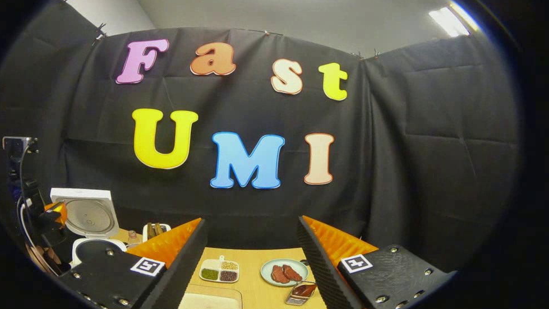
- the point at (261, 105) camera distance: 86.3 cm
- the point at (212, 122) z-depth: 79.0 cm
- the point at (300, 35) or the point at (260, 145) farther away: The point at (300, 35)
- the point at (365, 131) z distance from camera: 100.3 cm
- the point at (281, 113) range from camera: 89.5 cm
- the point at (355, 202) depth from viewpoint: 103.0 cm
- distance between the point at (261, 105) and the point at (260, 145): 22.5 cm
